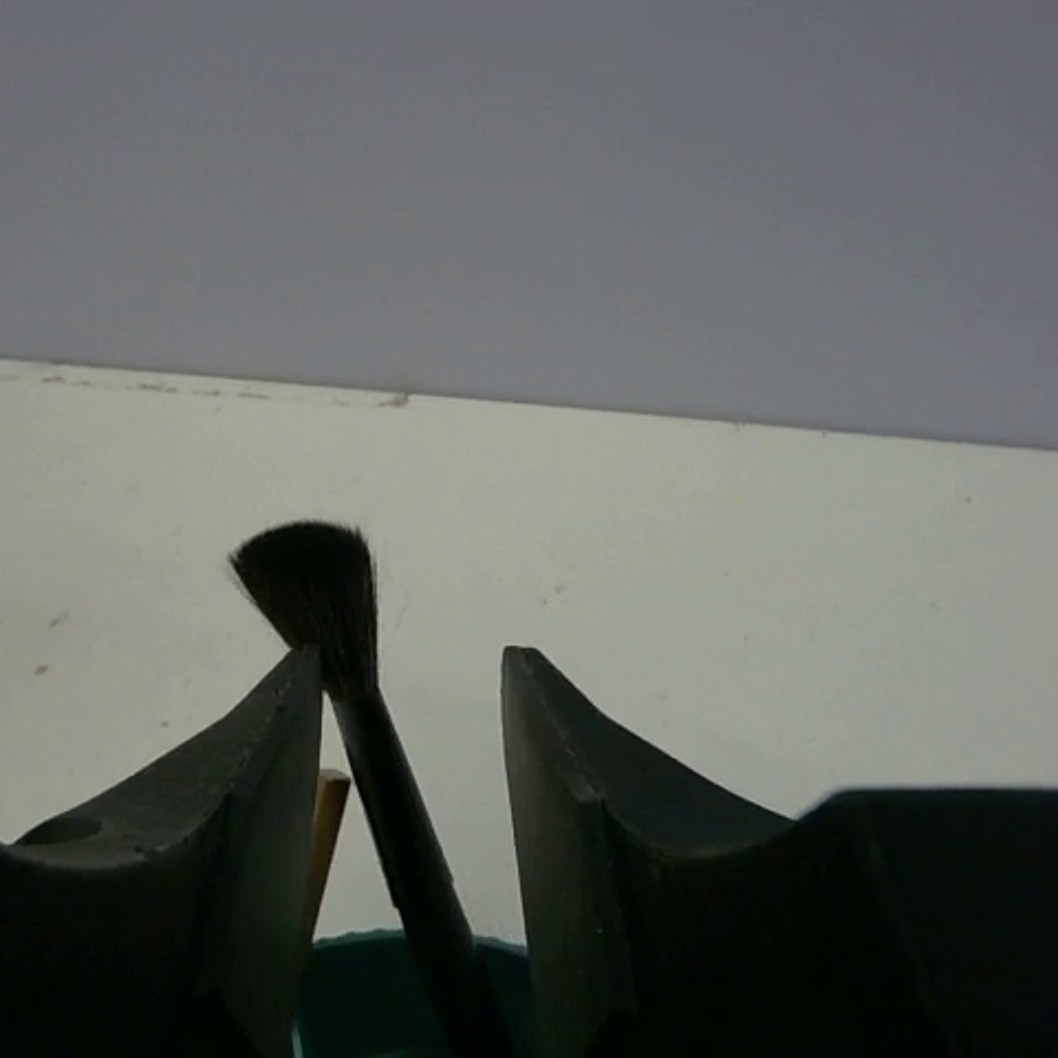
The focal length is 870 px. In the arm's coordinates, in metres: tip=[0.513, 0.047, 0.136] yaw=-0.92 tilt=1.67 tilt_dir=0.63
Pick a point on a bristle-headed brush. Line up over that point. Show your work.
Bristle-headed brush: at (309, 578)
Spot straight below the gripper: (499, 991)
Gap right in the image ≈ -0.015 m
Gap up in the image ≈ 0.017 m
Image right, in the arm's axes = (cos(yaw), sin(yaw)) = (cos(-0.92), sin(-0.92)) = (0.606, -0.796)
Image up, in the arm's axes = (-sin(yaw), cos(yaw)) = (0.796, 0.606)
Move = gap right · image right + gap up · image up = -0.015 · (0.606, -0.796) + 0.017 · (0.796, 0.606) = (0.004, 0.022) m
Goal = tip + move = (0.513, 0.047) + (0.004, 0.022) = (0.517, 0.069) m
Distance to move = √(0.004² + 0.022²) = 0.022 m
Lined up already (within 0.02 m)? 0.022 ≥ 0.02, so no
